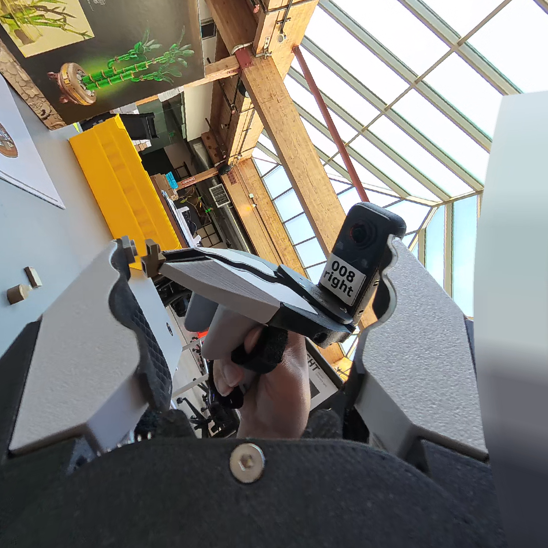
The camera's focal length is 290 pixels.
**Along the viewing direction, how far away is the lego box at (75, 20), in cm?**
31.2 centimeters

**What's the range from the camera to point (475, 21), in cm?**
359.1 centimeters

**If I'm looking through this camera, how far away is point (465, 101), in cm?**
452.1 centimeters

